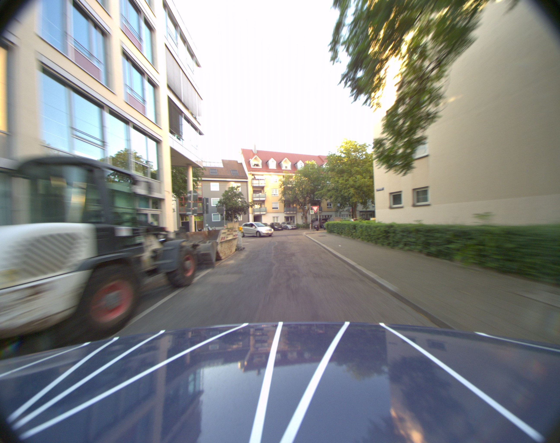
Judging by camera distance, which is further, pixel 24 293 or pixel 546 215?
pixel 546 215

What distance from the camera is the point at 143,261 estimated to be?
169 inches

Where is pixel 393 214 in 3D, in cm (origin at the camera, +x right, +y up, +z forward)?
(751, 58, 1318)

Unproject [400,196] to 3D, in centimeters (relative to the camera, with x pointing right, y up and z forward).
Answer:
(903, 207, 1491)

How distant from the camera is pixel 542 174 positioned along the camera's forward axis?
730 centimetres

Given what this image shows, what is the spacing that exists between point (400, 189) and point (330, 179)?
17910mm

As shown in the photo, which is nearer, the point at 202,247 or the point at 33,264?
the point at 33,264

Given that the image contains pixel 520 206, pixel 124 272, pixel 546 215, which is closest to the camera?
pixel 124 272

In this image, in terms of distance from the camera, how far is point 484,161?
878 cm

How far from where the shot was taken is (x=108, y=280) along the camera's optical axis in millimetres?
2862

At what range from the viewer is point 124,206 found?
3.58 metres

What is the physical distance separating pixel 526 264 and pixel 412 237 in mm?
3567

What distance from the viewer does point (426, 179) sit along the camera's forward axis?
36.4 feet

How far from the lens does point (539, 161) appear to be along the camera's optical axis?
24.1 ft

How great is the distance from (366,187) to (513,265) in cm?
2488

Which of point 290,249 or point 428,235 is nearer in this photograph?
point 428,235

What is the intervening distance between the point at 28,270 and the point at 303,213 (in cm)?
4268

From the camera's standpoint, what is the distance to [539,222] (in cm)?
743

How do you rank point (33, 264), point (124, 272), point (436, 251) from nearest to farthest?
point (33, 264), point (124, 272), point (436, 251)

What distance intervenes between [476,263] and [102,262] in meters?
7.80

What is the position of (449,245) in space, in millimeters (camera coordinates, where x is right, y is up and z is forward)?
(4931, -638, 5749)

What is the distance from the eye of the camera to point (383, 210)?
13.9 metres

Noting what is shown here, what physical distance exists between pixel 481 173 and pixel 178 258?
498 inches
